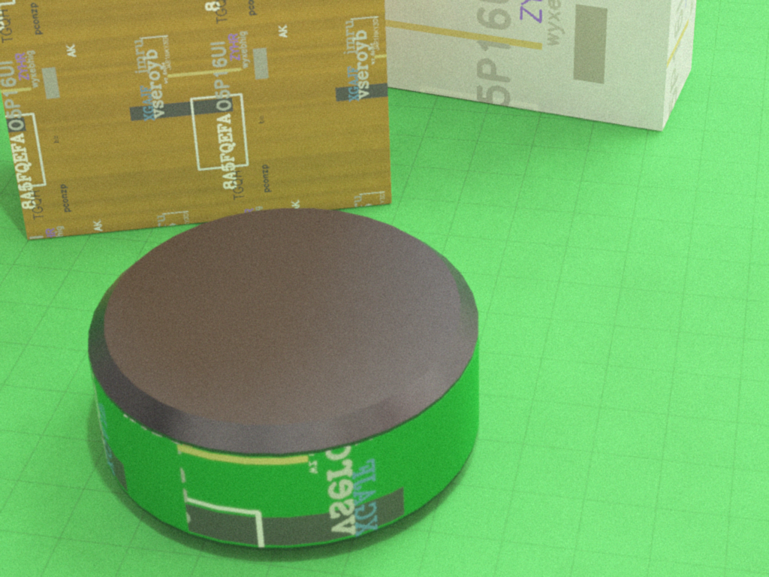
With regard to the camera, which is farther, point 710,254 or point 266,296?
point 710,254

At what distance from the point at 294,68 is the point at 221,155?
0.102ft

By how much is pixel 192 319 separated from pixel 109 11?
93 mm

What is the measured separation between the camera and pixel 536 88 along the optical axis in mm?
516

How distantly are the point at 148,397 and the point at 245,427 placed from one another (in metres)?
0.023

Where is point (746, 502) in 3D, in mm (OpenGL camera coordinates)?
(78, -46, -390)

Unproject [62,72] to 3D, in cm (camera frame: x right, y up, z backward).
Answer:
(-7.9, 5.3, -44.9)

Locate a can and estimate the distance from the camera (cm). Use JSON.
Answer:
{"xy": [286, 378], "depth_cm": 37.3}

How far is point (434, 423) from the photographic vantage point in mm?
376

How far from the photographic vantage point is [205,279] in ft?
1.318

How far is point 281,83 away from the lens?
459 mm

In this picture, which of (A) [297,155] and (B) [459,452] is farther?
(A) [297,155]

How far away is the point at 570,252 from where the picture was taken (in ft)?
1.528

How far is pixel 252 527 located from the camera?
37.4cm

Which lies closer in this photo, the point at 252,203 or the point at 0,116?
the point at 252,203

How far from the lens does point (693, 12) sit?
0.522 meters

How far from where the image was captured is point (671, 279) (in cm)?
45.5

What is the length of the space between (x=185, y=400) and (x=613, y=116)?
192 millimetres
